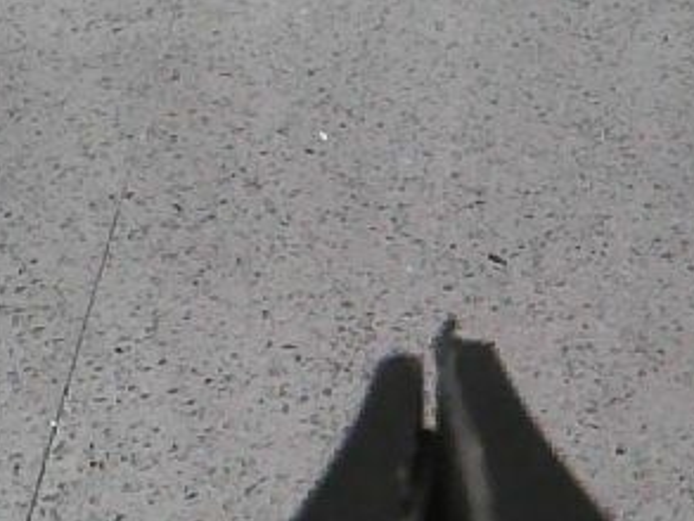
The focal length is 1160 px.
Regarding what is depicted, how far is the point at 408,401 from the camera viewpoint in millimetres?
103

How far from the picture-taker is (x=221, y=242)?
1.236ft

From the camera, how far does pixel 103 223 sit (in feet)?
1.256

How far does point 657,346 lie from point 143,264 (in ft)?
0.522

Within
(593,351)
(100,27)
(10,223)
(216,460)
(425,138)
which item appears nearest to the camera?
(216,460)

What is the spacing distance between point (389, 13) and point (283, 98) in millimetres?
66

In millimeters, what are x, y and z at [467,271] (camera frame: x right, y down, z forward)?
(38, 3, 367)

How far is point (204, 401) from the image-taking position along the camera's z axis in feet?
1.108

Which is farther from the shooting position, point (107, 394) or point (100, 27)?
point (100, 27)

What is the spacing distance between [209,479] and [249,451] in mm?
13

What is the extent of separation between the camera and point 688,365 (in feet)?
1.124

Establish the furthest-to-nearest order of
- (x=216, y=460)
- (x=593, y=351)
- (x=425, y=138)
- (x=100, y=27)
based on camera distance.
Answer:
(x=100, y=27), (x=425, y=138), (x=593, y=351), (x=216, y=460)

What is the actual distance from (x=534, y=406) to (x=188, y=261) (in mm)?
116

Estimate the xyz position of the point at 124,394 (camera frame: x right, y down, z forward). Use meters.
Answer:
(-0.062, 0.037, 0.339)

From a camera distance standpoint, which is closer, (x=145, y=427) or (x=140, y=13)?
(x=145, y=427)

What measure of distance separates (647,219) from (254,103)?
0.146 metres

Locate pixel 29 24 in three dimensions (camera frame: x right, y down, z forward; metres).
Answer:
(-0.123, -0.091, 0.453)

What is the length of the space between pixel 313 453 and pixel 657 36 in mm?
225

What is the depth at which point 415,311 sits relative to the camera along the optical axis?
1.173ft

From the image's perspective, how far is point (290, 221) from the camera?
383mm

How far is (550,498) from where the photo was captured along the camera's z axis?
3.40 inches

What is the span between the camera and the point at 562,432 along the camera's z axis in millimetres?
328

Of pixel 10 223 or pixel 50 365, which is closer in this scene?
pixel 50 365
